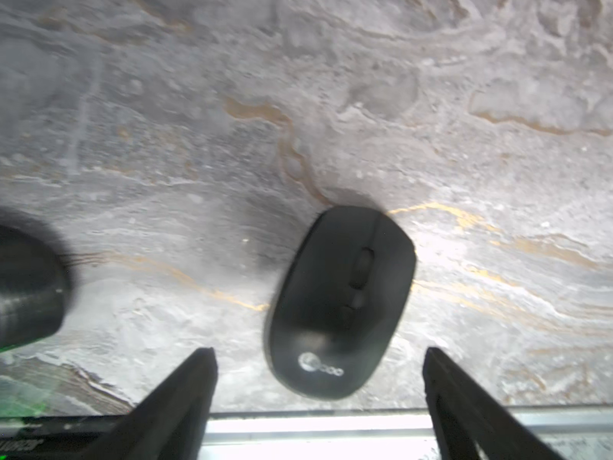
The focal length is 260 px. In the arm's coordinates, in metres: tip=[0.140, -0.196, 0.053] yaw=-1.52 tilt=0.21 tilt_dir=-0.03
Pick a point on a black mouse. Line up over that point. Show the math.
Black mouse: at (343, 293)
Where the gripper would land: (320, 330)
Offset right in the image ≈ 0.010 m
Offset up in the image ≈ 0.016 m
Image right, in the arm's axes = (cos(yaw), sin(yaw)) = (cos(-1.52), sin(-1.52)) = (0.051, -0.999)
Image up, in the arm's axes = (-sin(yaw), cos(yaw)) = (0.999, 0.051)
Move = offset right × image right + offset up × image up = 0.010 × (0.051, -0.999) + 0.016 × (0.999, 0.051) = (0.016, -0.009) m
Goal = tip + move = (0.140, -0.196) + (0.016, -0.009) = (0.156, -0.205) m
Length of the move = √(0.016² + (-0.009)²) = 0.018 m
Lined up already (within 0.02 m)? 0.018 < 0.02, so yes
